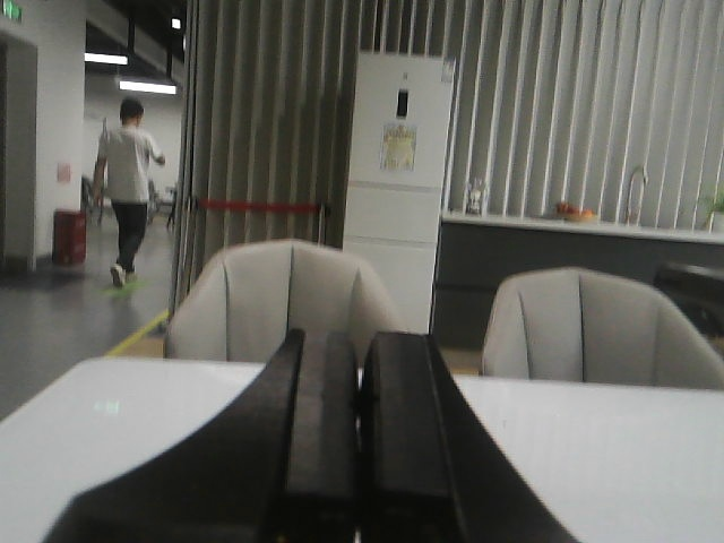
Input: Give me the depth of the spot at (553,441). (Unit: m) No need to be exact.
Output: 0.70 meters
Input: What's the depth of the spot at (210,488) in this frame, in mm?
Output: 67 millimeters
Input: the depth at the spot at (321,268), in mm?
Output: 1204 millimeters
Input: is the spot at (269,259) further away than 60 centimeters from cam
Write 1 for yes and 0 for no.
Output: 1
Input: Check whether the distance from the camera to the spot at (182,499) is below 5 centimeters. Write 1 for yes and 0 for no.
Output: 0
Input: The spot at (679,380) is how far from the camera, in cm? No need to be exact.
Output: 104 centimeters
